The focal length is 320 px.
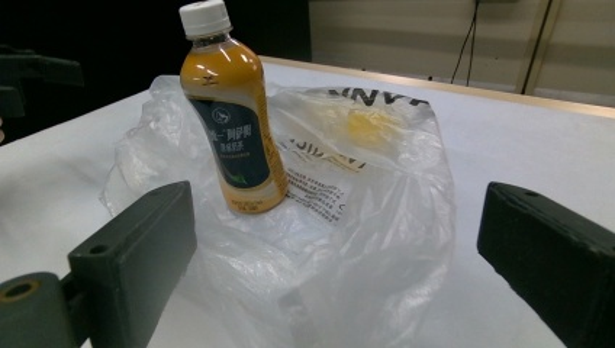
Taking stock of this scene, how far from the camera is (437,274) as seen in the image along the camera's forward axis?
0.689 ft

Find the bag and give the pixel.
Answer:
(363, 218)

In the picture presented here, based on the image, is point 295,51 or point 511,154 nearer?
point 511,154

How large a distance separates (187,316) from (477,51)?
1552 millimetres

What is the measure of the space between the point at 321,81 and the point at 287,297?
40.5 centimetres

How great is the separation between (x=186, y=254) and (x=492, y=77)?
5.305 feet

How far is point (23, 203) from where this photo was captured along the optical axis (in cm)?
34.2

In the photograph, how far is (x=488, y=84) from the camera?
4.635 ft

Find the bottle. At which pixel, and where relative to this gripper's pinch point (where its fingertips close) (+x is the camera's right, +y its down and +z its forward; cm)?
(232,115), offset (-6.1, -4.8, 11.1)

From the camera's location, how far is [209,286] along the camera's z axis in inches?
8.80

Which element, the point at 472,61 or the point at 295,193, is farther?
the point at 472,61

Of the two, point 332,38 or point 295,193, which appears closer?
point 295,193

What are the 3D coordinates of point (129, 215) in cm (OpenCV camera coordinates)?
(-4.1, 1.0, 7.3)

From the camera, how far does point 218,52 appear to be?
0.21 metres

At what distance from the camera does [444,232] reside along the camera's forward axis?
0.761 ft

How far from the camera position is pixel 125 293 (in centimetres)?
6.0

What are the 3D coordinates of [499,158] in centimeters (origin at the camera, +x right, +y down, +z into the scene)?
(18.4, -1.4, 30.0)

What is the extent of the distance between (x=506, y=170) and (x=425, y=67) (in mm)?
1428

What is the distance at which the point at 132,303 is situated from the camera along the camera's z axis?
6.2cm
